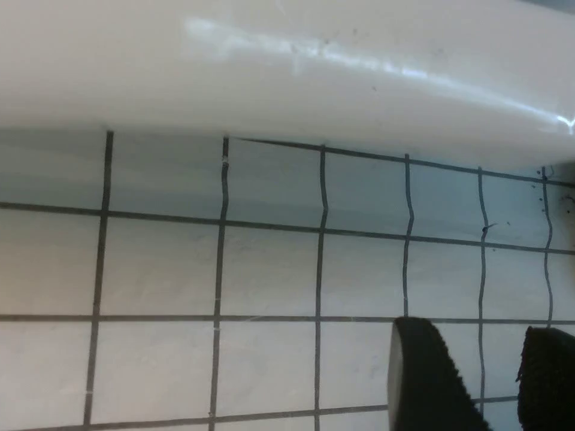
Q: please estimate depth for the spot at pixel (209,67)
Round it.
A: Estimated at 8 centimeters.
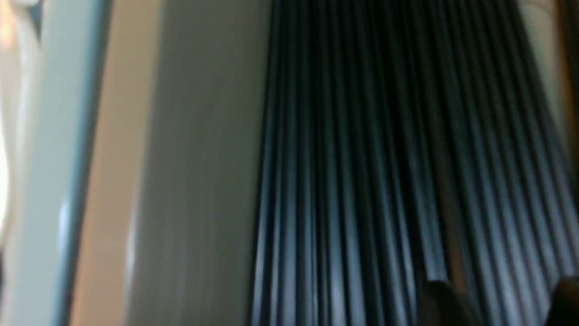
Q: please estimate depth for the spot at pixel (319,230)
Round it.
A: Estimated at 21 centimeters.
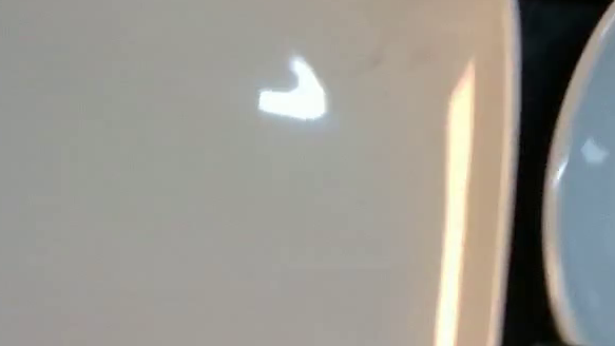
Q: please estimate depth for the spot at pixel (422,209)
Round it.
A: Estimated at 26 centimeters.
